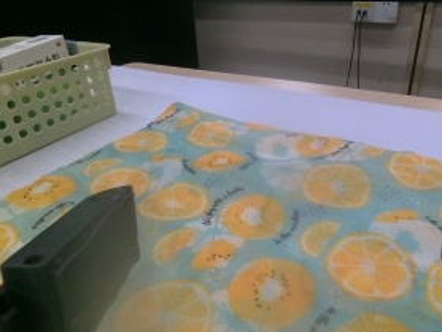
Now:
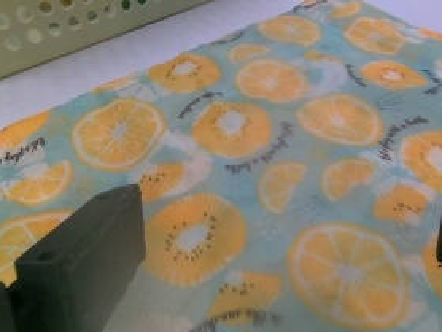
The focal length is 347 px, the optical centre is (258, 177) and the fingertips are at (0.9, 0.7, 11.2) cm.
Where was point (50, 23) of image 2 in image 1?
out of view
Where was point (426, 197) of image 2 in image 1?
[236, 245]
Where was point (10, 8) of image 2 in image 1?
out of view
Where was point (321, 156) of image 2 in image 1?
[154, 233]
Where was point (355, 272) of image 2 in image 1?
[171, 315]
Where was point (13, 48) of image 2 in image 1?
out of view
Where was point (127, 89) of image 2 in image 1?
out of view
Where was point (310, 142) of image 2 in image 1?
[146, 224]
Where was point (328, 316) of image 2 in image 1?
out of view
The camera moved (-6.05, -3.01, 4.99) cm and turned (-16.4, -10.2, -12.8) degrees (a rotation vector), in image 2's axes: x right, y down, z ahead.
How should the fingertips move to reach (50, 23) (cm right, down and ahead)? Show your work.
Same point in image 1: out of view, so can't triangulate
Estimated depth ~ 24.8 cm
Right of the camera ~ -15.1 cm
Down from the camera ~ -11.2 cm
From the fingertips = (right, down, depth) - fingertips = (-15.1, -11.2, 24.8) - (0.9, 0.7, 11.2) = (-16.0, -11.9, 13.6) cm
Between the fingers? no
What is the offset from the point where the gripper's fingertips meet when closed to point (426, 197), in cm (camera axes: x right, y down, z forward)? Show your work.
Same point in image 1: (236, 245)
Lens distortion: small
With the camera's turn undone = (236, 245) rotated by (16.4, 10.2, 12.8) degrees = (294, 146)
Parallax in x = 294 - 426 = -132 px
Pixels from centre = 294 - 258 = 36 px
Depth = (focal length * move right - pixels from centre * move ahead) / parallax = (347 * (-6.05) - 36 * 4.99) / (-132) = (-2099.35 - 179.64) / (-132) = -2278.99 / (-132) = 17.3 cm
Right of the camera = (x - centre x) * depth / focal length = (426 - 258) * 17.3 / 347 = 8.4 cm
Down from the camera = (y - centre y) * depth / focal length = (197 - 177) * 17.3 / 347 = 1.0 cm
From the fingertips = (right, down, depth) - fingertips = (8.4, 1.0, 17.3) - (0.9, 0.7, 11.2) = (7.5, 0.3, 6.1) cm
Between the fingers? no
